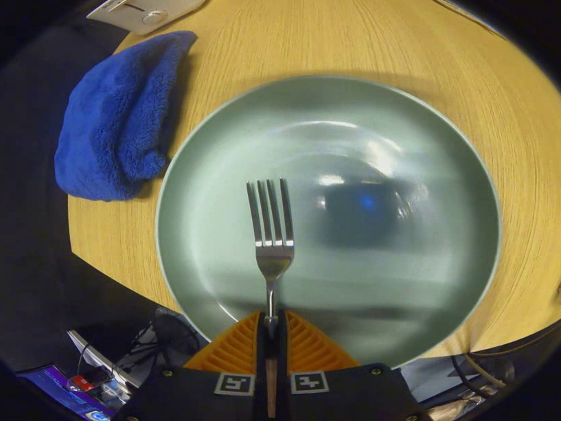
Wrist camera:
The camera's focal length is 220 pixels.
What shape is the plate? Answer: Round
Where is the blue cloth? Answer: The blue cloth is on the wooden table, next to the plate.
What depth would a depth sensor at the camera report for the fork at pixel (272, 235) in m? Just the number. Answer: 0.135
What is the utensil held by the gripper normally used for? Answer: Eating food
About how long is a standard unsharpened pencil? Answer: About 19 centimetres
